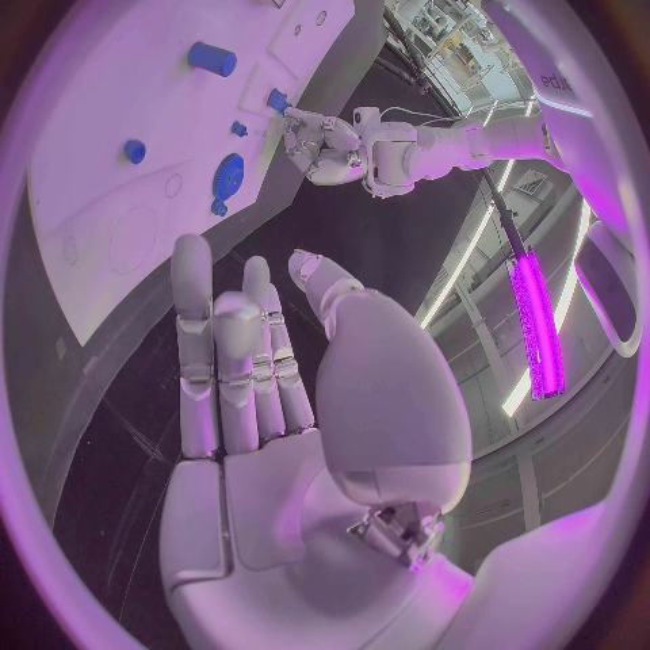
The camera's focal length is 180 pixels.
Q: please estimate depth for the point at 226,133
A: Depth: 16.7 centimetres.
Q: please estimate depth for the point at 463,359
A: Depth: 205.4 centimetres.
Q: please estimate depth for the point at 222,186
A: Depth: 21.4 centimetres.
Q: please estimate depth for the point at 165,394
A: Depth: 57.3 centimetres.
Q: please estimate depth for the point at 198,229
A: Depth: 23.4 centimetres.
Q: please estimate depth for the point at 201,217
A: Depth: 22.8 centimetres.
